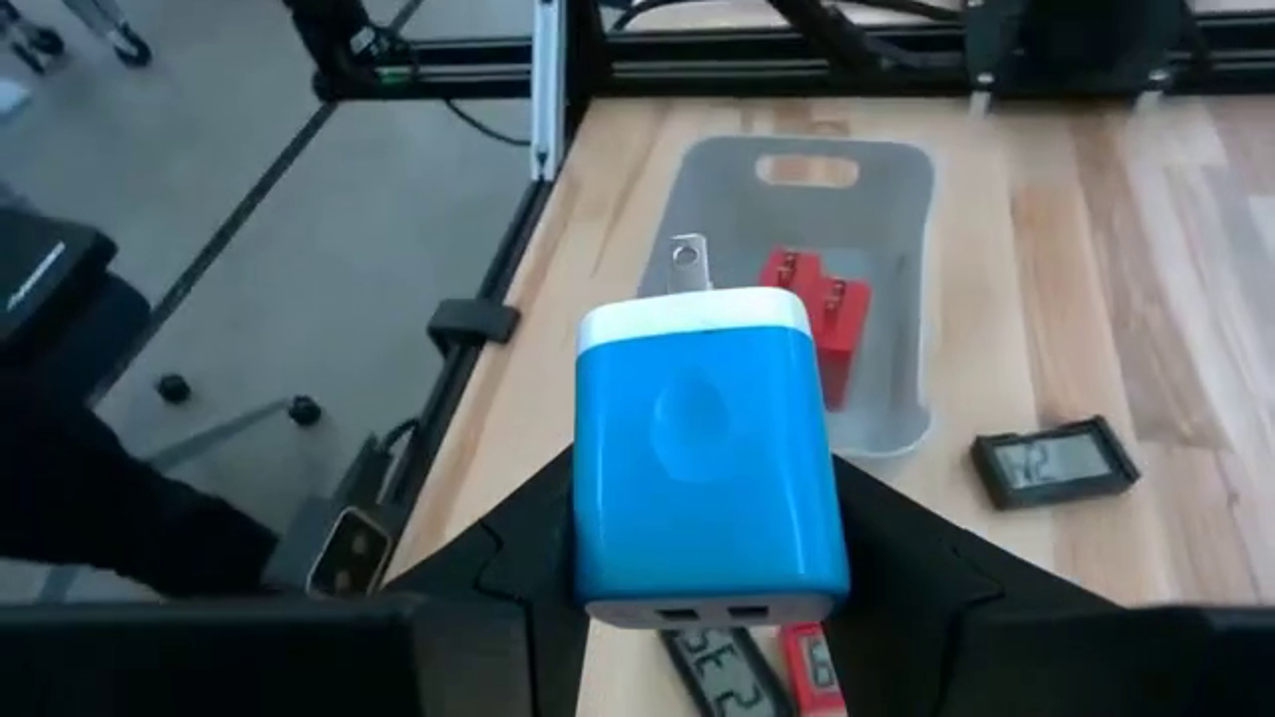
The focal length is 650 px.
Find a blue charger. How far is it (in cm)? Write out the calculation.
Pixel: (702, 463)
Edges: (711, 281), (711, 628)
Apparent size = 628 - 281 = 347 px
Real size ≈ 4.5 cm
Distance = focal length * real size / apparent size = 650 * 4.5 / 347 = 8.4 cm
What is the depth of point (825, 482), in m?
0.08
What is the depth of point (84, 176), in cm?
223.2
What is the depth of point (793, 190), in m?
0.39
